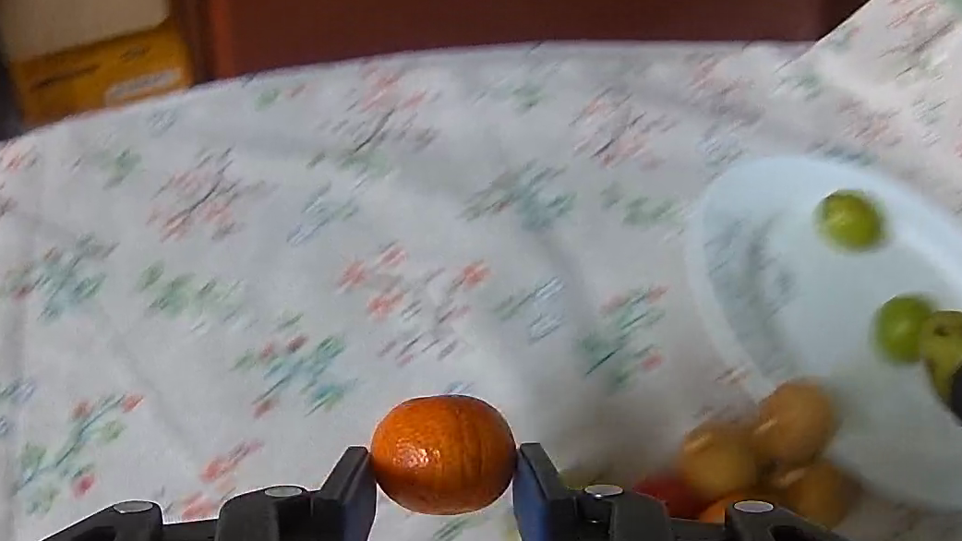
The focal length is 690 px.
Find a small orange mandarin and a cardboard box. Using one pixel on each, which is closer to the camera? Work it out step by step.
Small orange mandarin: pixel (444, 453), depth ≈ 14.2 cm
Cardboard box: pixel (89, 18), depth ≈ 38.6 cm
Comparison: 14.2 < 38.6
Closer to the camera: small orange mandarin
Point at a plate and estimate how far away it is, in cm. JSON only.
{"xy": [772, 249], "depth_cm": 29.4}
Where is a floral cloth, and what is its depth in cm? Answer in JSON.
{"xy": [264, 249], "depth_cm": 27.4}
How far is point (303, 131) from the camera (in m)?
0.322
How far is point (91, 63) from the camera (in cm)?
42.3
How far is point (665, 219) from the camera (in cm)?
30.7
